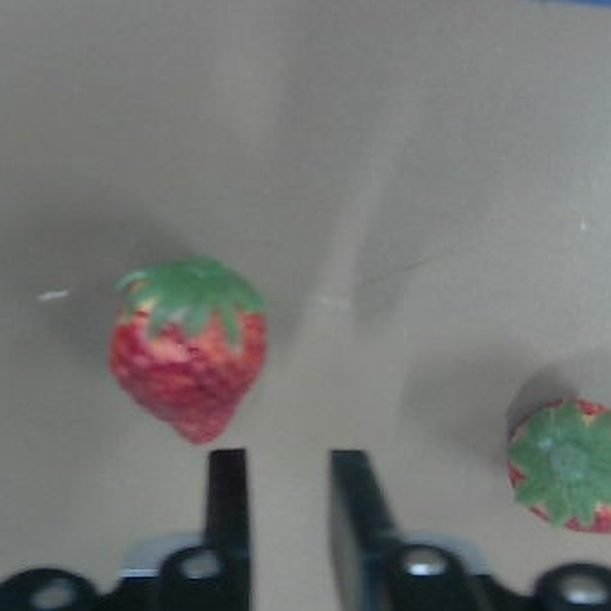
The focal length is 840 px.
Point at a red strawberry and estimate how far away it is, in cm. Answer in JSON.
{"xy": [190, 345], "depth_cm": 16.2}
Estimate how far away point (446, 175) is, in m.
0.17
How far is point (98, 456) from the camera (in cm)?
19.7
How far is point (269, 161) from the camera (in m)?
0.16
